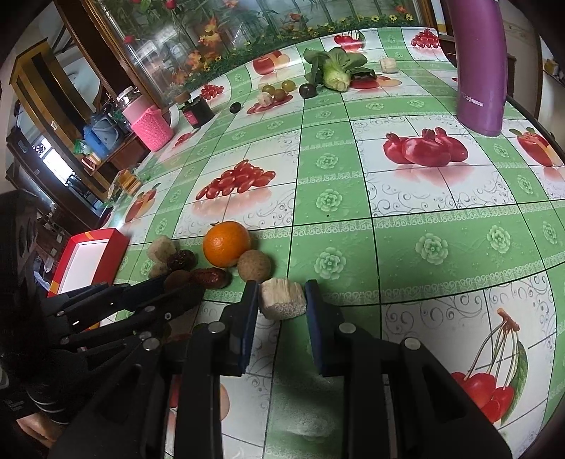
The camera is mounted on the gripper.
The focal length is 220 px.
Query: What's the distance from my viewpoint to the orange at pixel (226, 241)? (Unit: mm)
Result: ~139 millimetres
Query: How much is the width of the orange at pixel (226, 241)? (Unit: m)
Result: ~0.034 metres
